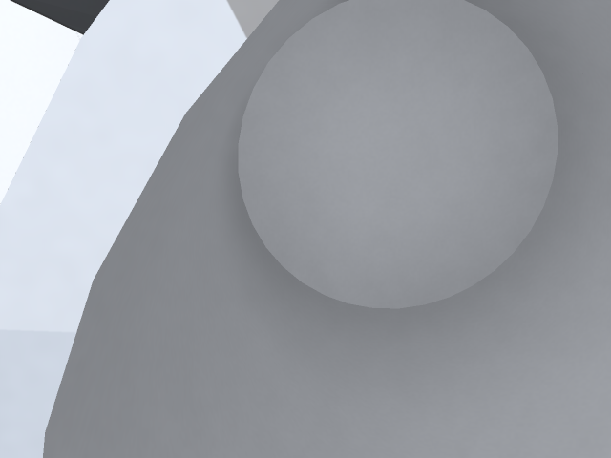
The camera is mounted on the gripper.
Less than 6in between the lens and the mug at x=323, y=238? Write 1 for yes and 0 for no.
1
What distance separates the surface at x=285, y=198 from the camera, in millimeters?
107mm
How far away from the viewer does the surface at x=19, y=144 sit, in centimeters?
10.6cm
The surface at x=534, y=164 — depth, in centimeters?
10.7cm
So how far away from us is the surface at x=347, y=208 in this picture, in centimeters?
10.8cm
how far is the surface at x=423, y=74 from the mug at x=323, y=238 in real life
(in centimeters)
3.6cm
